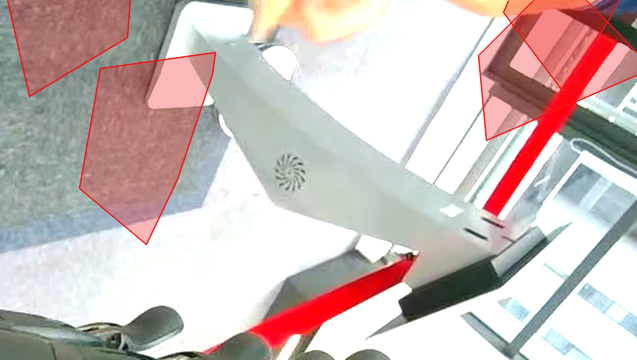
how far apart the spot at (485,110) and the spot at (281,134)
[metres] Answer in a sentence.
It comes to 2.36 m.

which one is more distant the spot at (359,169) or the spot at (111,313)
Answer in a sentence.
The spot at (111,313) is further.

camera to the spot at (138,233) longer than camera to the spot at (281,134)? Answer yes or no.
yes

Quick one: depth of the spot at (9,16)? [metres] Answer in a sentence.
The spot at (9,16) sits about 1.09 m away.

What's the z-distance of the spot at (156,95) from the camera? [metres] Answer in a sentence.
That's 1.52 m.

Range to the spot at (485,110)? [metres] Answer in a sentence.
Its depth is about 3.40 m.

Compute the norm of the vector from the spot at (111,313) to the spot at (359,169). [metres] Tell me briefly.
About 1.55 m, straight-line.

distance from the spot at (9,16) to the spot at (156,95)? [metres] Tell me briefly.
About 0.48 m, straight-line.

